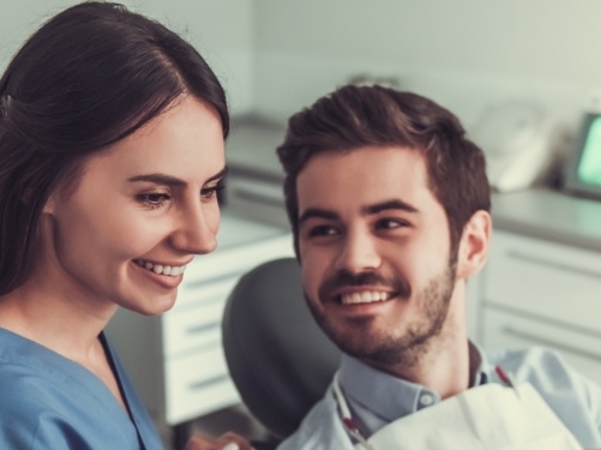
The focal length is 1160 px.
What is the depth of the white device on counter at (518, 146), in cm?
340.4
